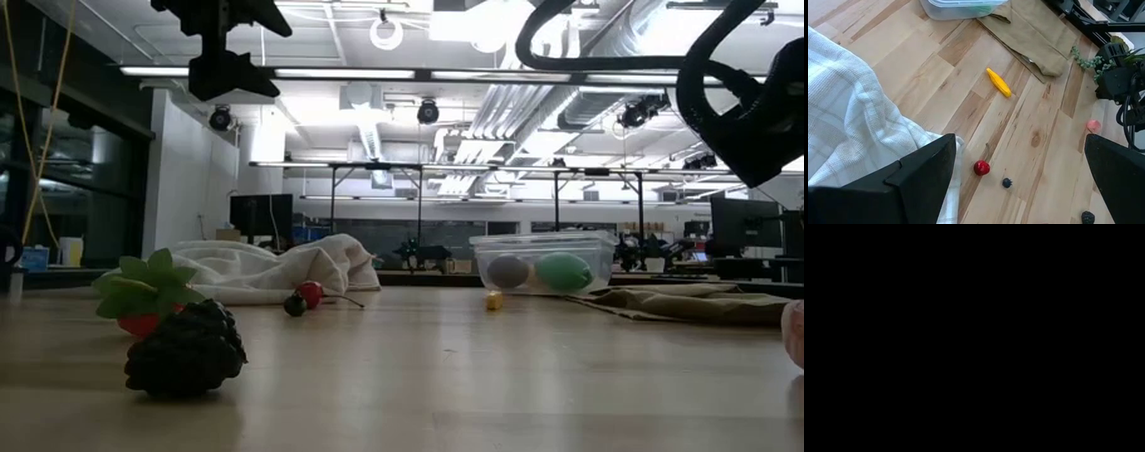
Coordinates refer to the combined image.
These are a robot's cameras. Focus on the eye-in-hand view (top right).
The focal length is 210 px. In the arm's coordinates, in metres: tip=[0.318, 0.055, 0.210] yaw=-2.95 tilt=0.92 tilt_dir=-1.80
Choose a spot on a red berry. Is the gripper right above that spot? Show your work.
Red berry: pixel (982, 168)
Spot straight below the gripper: (935, 187)
Offset right in the image: about 0.059 m
Offset up in the image: about 0.027 m
Image right, in the arm's axes = (cos(yaw), sin(yaw)) = (cos(-2.95), sin(-2.95)) = (-0.982, -0.190)
Image up, in the arm's axes = (-sin(yaw), cos(yaw)) = (0.190, -0.982)
Move = offset right * image right + offset up * image up = 0.059 * (-0.982, -0.190) + 0.027 * (0.190, -0.982) = (-0.053, -0.038) m
Target = tip + move = (0.318, 0.055) + (-0.053, -0.038) = (0.265, 0.017) m
Length of the move = sqrt((-0.053)^2 + (-0.038)^2) = 0.065 m
Lined up (within 0.02 m)? 0.065 >= 0.02, so no
